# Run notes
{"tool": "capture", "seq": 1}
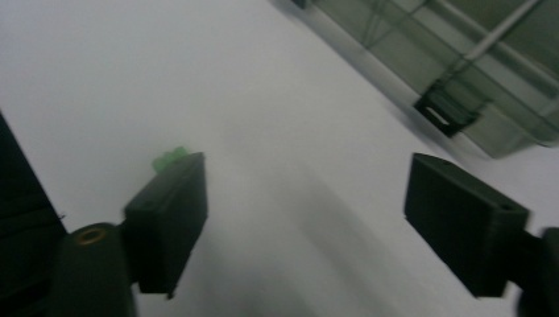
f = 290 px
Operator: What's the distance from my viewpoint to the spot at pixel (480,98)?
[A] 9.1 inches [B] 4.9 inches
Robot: B
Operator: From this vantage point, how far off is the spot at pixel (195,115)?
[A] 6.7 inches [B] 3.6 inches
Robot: A
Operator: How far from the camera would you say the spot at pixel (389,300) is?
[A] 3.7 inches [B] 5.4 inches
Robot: B
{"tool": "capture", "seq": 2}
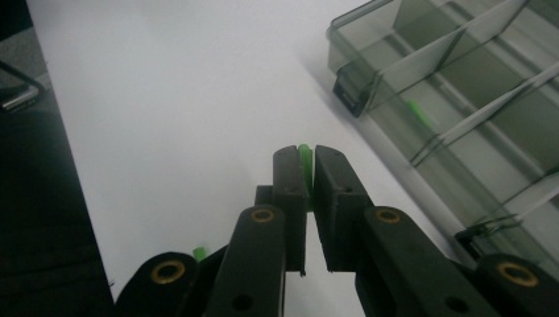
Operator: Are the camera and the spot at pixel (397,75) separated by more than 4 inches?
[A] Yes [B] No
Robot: A
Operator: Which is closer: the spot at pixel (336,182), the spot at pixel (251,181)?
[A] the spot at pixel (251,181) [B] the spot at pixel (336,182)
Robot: B
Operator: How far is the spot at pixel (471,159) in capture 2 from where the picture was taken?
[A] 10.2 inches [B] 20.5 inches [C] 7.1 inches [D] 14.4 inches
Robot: C
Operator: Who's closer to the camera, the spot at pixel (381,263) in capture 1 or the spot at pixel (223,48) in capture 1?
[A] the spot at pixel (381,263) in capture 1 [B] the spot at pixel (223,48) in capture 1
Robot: A
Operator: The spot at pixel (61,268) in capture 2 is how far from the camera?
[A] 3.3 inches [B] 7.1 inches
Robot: B
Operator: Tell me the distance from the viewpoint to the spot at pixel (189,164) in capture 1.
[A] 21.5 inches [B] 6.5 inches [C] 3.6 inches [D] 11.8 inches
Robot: C
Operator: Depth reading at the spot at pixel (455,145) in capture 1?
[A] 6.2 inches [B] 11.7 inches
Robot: A
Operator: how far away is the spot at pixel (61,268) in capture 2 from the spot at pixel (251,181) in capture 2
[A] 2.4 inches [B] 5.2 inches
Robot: B
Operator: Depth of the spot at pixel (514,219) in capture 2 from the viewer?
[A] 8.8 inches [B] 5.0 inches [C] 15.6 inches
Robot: B
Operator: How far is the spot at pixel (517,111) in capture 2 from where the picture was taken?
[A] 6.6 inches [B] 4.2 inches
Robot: A
